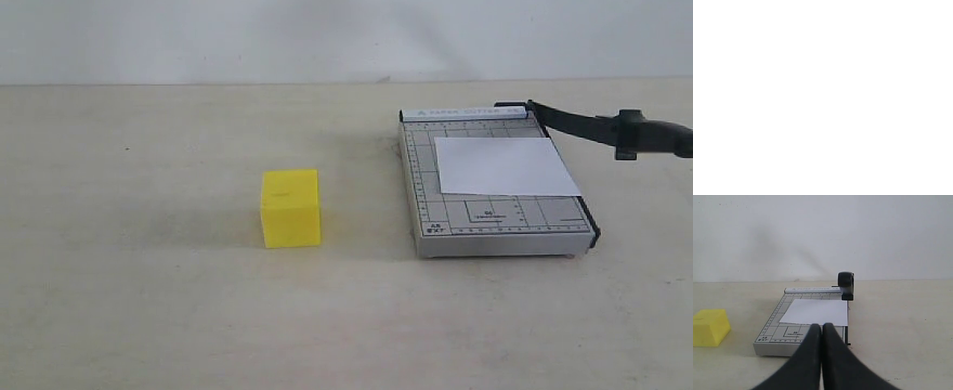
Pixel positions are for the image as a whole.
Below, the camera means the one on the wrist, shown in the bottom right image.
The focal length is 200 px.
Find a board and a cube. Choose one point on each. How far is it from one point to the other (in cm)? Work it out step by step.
Board: at (774, 335), depth ~ 40.1 cm
Cube: at (709, 326), depth ~ 42.0 cm
Gap across the image ~ 14.0 cm
Depth gap = 42.0 - 40.1 = 1.9 cm
Total distance = sqrt(gap across the image**2 + depth gap**2) = sqrt(14.0**2 + 1.9**2) = 14.1 cm
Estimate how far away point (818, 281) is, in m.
0.708
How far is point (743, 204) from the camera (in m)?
0.634
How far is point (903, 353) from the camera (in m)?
0.381
